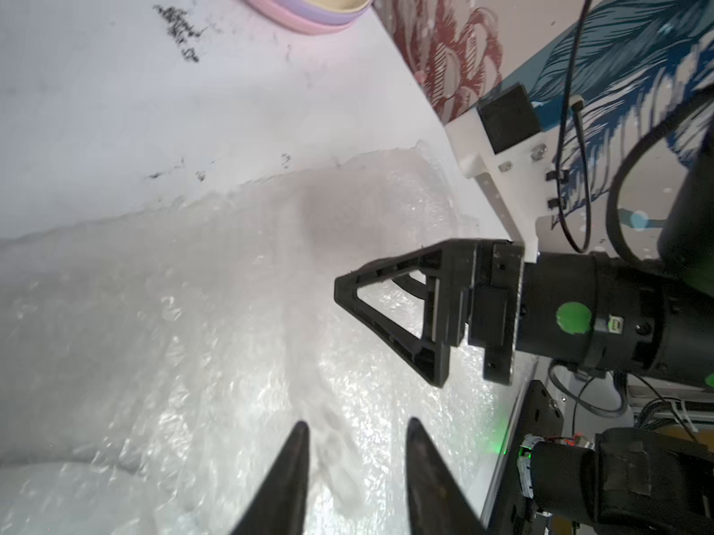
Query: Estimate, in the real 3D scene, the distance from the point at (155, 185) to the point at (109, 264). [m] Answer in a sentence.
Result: The distance is about 0.057 m.
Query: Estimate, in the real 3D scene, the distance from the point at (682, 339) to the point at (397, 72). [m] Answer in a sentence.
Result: The distance is about 0.397 m.
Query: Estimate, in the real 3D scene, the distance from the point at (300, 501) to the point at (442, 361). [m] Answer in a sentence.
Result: The distance is about 0.086 m.
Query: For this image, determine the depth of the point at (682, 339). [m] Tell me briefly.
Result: Close to 0.132 m.
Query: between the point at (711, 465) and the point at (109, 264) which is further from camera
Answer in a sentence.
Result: The more distant is the point at (711, 465).
